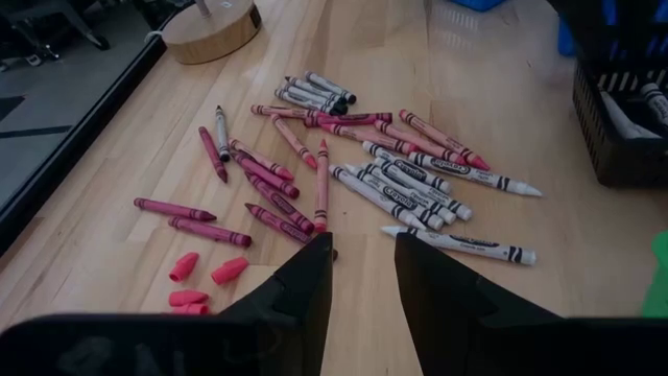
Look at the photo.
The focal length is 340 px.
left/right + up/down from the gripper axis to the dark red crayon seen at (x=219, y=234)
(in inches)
Move 3.9 in left and 2.5 in down.

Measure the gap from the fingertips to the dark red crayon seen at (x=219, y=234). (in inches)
Looks like 6.9 in.

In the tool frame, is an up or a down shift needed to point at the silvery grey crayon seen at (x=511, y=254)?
You'd move down.

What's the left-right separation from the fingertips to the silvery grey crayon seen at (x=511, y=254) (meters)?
0.093 m right or so.

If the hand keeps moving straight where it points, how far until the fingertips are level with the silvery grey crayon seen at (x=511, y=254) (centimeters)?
7.7 cm from the fingertips.

